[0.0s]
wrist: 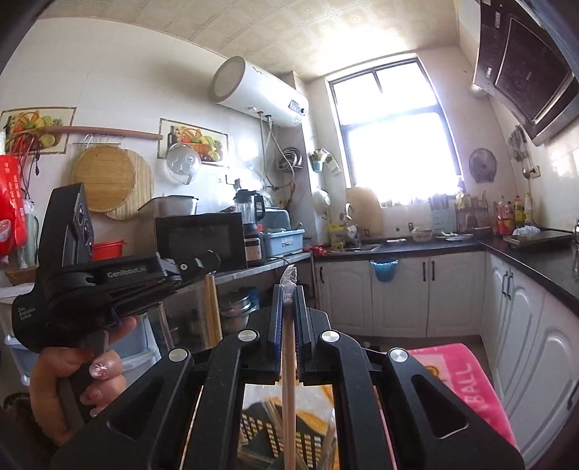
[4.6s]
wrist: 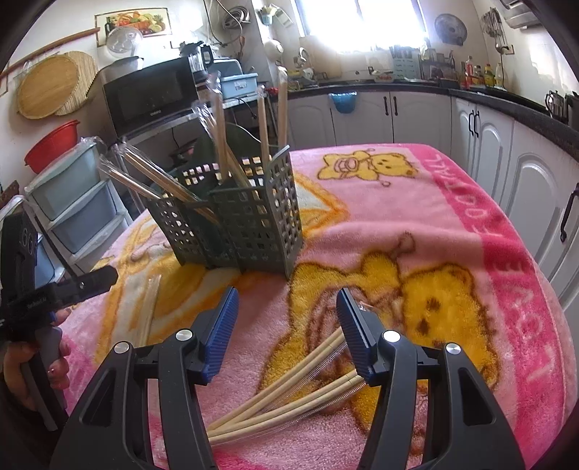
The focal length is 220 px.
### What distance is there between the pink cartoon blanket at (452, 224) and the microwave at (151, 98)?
About 1.01 meters.

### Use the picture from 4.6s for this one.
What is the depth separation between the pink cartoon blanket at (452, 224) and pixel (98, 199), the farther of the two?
About 0.36 meters.

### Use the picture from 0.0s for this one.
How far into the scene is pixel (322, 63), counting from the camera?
About 1.82 meters.

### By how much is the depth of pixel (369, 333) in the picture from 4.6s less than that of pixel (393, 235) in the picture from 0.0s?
1.74 meters.

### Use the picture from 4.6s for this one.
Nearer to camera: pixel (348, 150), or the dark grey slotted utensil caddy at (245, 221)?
The dark grey slotted utensil caddy at (245, 221).

